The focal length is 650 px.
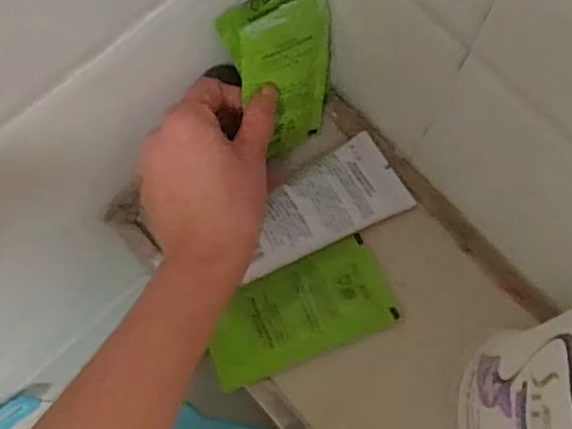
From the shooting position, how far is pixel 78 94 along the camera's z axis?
0.313 m

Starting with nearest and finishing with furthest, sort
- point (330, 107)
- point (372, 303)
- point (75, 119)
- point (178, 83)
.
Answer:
point (75, 119)
point (178, 83)
point (372, 303)
point (330, 107)

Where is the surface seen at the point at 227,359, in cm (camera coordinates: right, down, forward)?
(-3.5, 8.8, 39.2)

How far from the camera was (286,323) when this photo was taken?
402mm

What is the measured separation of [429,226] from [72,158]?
22.5 centimetres

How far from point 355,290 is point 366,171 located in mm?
79

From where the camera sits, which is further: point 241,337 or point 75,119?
point 241,337

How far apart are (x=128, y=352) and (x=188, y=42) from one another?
0.558 feet

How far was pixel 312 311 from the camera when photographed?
40.5 cm

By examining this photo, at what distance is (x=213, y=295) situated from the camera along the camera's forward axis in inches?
12.10

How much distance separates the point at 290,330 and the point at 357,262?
0.201 feet

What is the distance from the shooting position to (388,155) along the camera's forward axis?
0.436m

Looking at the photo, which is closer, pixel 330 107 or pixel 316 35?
pixel 316 35

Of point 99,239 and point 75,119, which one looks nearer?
point 75,119

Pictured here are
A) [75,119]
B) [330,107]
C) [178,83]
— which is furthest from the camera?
[330,107]

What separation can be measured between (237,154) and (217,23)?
0.248ft

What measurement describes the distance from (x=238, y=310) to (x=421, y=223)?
131 millimetres

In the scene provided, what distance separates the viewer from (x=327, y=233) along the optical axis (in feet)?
1.330

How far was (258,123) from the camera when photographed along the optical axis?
362 mm

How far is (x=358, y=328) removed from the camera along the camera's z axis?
15.97 inches

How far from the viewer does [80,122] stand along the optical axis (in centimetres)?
33.2

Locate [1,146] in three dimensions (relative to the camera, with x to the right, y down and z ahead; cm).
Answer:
(-13.4, -3.2, 29.9)

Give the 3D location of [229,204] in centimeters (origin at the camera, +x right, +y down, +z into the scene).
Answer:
(-2.9, -0.5, 32.5)
